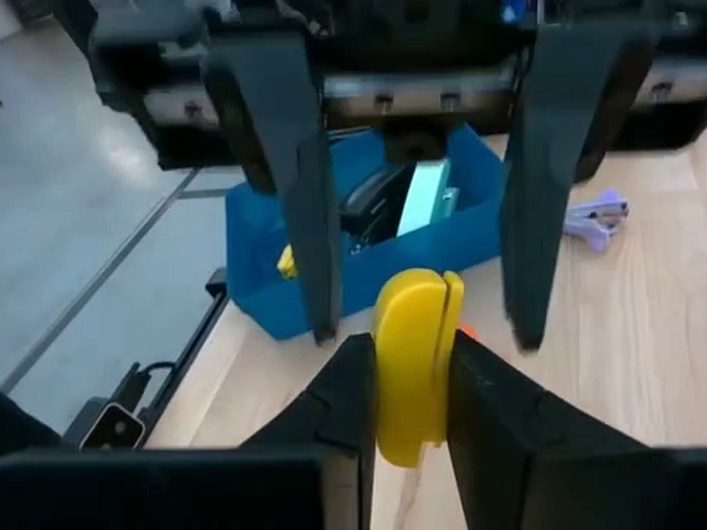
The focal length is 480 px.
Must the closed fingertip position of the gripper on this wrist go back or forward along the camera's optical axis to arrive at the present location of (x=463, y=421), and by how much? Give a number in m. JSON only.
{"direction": "back", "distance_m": 0.026}

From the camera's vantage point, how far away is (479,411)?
0.074 m

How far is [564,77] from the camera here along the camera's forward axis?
0.385 ft

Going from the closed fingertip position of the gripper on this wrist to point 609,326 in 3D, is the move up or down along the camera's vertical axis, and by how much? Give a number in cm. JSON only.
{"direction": "down", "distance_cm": 2.4}

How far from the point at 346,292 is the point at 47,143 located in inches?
165.19

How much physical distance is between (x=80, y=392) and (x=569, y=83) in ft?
6.371

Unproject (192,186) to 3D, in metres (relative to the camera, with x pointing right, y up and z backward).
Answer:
(-0.873, 0.426, -2.594)

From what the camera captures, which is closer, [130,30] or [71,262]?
[130,30]

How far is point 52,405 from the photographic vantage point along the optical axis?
1.686 meters

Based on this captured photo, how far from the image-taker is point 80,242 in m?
2.485

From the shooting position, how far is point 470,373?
0.081 metres

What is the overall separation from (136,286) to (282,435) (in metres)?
2.202

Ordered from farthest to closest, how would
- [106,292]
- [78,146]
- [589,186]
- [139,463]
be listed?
[78,146] > [106,292] > [589,186] > [139,463]

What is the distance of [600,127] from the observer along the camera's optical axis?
0.419ft

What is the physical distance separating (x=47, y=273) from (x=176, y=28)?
266.8 cm

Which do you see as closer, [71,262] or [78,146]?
[71,262]

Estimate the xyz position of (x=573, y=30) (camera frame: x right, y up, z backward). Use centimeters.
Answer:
(5.4, 5.7, -11.5)

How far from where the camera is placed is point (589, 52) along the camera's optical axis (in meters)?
0.115

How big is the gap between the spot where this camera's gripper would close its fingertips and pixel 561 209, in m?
0.050

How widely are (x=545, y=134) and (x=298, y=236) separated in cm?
6.6

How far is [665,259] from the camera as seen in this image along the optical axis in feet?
1.184

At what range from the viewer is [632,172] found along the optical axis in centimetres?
43.9

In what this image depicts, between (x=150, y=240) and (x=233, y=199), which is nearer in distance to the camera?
(x=233, y=199)

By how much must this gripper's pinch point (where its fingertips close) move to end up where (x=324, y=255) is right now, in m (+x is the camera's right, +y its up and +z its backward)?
(-0.019, 0.022, -0.008)

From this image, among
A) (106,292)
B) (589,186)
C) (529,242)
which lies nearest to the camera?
(529,242)

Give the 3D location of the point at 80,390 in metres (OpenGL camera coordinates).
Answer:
(-0.974, -0.449, -1.696)

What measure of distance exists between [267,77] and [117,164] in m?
3.374
